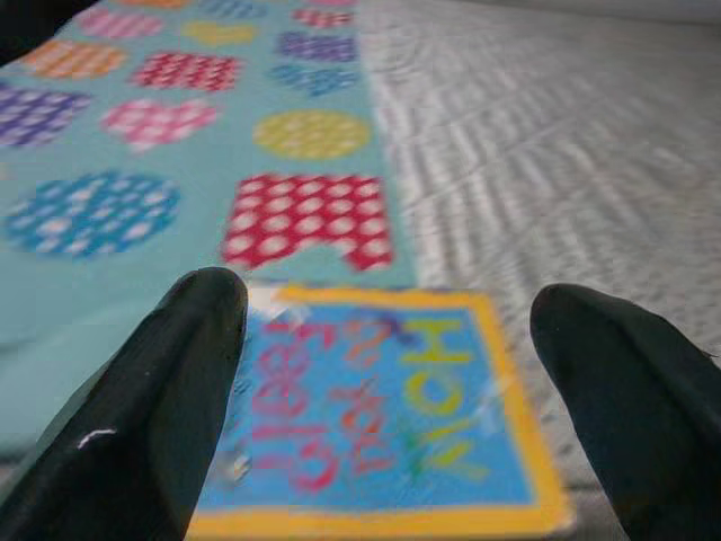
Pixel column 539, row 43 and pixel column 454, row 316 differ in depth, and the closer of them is pixel column 454, row 316.
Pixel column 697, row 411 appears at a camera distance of 2.3 inches.
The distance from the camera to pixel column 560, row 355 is 3.6 inches.
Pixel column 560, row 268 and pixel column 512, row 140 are 9.8 inches apart.
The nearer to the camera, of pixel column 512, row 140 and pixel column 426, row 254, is pixel column 426, row 254.
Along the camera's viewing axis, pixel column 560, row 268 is 15.2 inches out.
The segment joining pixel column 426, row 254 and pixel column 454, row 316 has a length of 3.2 inches.
